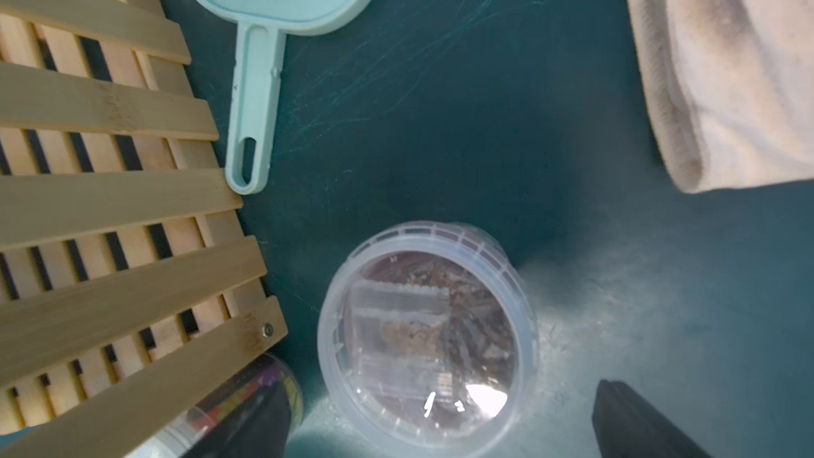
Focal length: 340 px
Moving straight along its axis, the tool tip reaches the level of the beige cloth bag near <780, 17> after 7.5cm.
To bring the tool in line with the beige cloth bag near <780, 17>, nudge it right.
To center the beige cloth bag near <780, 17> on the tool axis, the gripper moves 12.0cm to the right and 9.1cm up.
